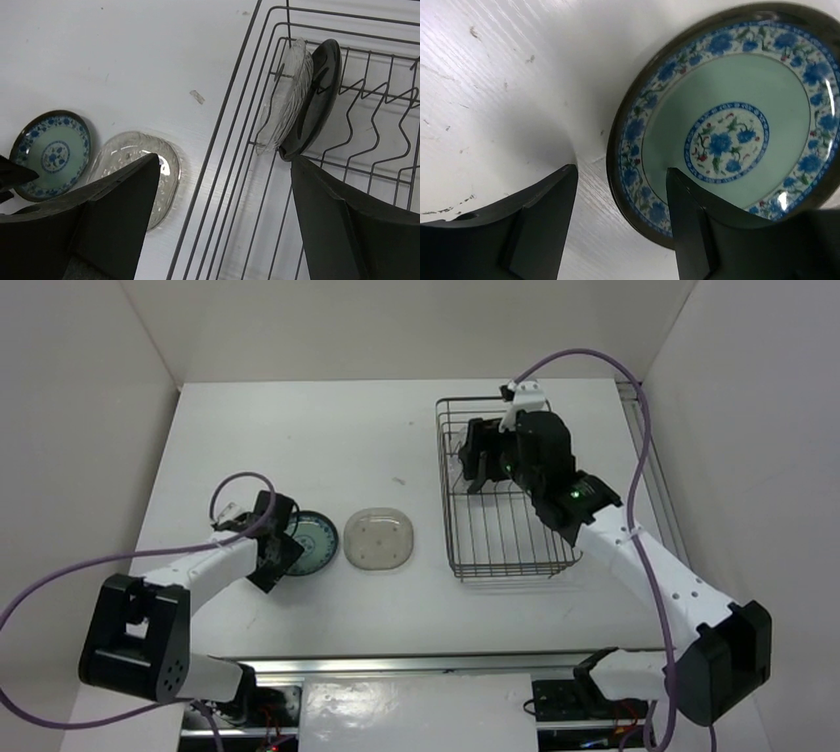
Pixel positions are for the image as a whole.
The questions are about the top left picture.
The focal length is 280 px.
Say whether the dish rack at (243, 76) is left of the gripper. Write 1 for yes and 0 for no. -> 0
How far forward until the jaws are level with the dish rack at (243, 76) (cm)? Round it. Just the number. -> 26
